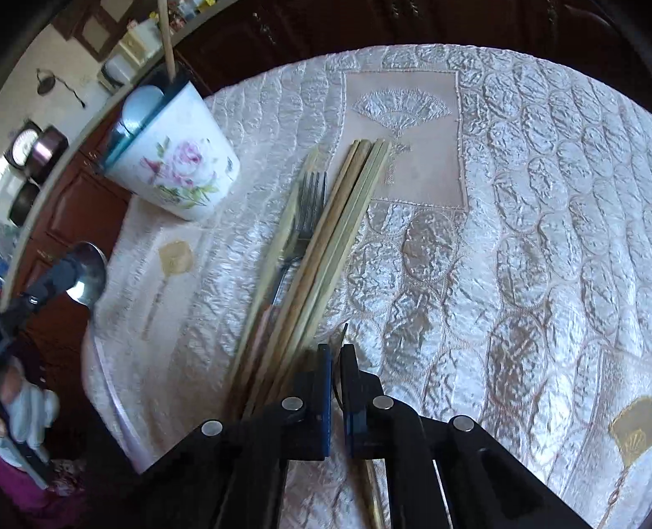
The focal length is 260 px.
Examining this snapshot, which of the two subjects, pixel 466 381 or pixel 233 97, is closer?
pixel 466 381

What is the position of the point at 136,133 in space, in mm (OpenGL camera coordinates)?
(-139, 102, -134)

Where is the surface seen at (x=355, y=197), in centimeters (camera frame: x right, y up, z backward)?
(1.9, 4.4, -16.3)

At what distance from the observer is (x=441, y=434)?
5.9cm

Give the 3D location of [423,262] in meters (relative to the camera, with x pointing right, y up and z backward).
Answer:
(0.051, 0.002, -0.128)

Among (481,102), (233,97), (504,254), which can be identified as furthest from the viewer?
(233,97)

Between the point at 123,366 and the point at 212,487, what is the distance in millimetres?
234

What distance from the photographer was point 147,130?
13.8cm

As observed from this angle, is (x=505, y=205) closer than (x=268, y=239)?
Yes

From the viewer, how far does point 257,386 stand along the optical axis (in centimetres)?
13.0

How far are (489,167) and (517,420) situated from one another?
146 millimetres

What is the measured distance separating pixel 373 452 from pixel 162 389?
176 mm

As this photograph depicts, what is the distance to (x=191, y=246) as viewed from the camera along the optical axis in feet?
0.71

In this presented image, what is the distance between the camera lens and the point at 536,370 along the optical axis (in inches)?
3.16

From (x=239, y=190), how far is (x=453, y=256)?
18.8cm

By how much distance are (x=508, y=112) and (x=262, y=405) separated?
255 millimetres

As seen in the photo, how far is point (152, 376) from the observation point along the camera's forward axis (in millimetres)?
164

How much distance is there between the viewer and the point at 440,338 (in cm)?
10.8

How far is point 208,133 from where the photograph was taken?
19.1 centimetres

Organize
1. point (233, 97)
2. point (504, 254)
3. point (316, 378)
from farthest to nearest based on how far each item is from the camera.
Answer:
1. point (233, 97)
2. point (504, 254)
3. point (316, 378)

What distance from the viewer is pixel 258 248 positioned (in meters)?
0.18

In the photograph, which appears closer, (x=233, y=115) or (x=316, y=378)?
(x=316, y=378)

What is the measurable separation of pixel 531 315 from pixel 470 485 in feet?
0.30
